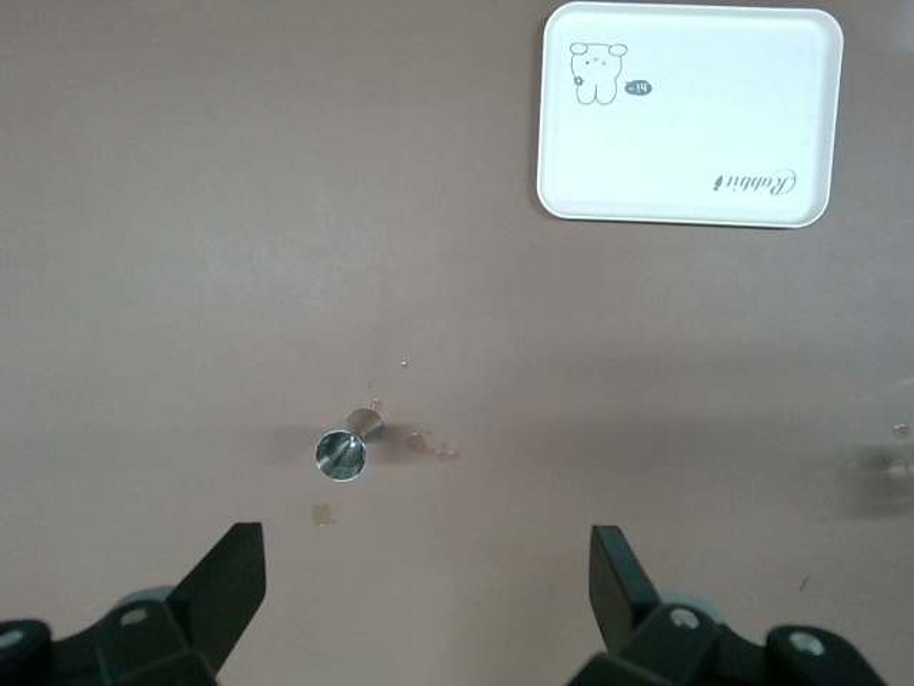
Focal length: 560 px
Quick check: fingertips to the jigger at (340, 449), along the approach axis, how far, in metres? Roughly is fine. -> Around 0.35 metres
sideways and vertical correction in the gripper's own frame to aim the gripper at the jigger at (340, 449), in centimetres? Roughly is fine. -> Left: 10 centimetres, down: 6 centimetres
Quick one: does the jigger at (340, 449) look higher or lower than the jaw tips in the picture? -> Higher
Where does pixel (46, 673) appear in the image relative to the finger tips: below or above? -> Below
